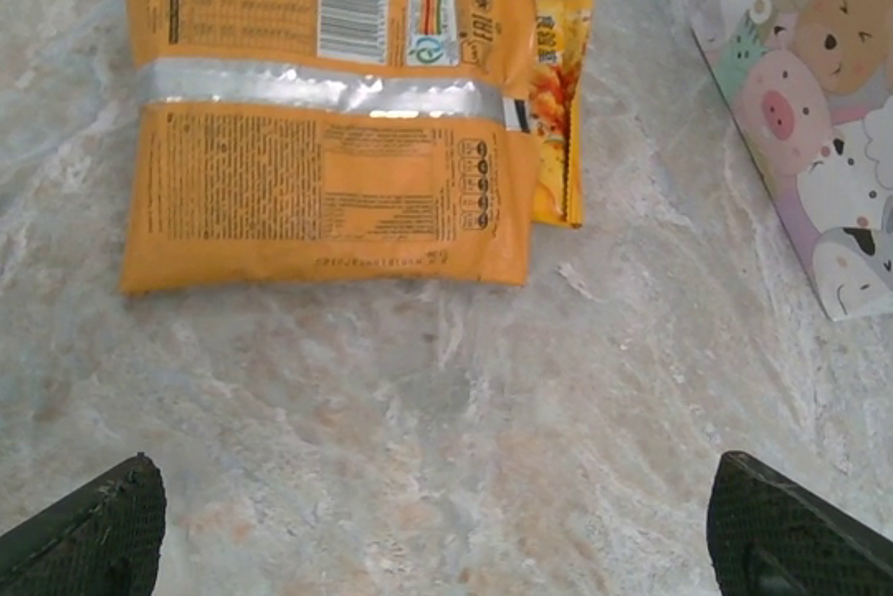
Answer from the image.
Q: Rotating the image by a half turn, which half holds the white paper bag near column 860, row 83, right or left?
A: Left.
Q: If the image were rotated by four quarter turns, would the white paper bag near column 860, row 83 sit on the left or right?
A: Right.
